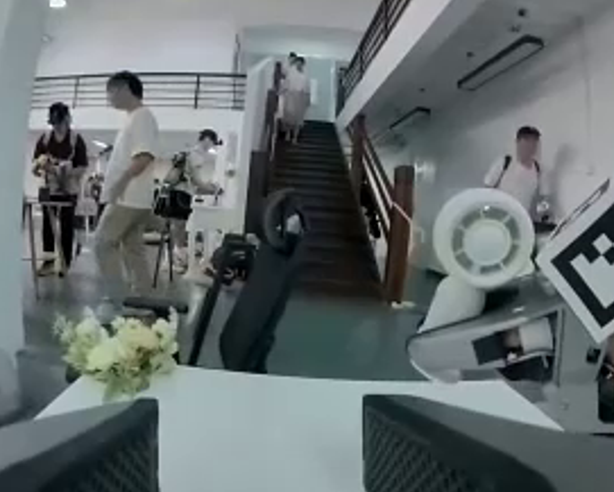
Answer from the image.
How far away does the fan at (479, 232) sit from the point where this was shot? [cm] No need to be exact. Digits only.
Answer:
24
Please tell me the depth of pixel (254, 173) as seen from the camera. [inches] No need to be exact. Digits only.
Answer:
118
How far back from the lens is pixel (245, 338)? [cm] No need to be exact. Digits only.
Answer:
92
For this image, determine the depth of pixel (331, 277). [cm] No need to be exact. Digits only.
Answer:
358
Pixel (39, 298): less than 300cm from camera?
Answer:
Yes.
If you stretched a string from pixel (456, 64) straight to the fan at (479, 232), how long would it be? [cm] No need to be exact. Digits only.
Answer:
411
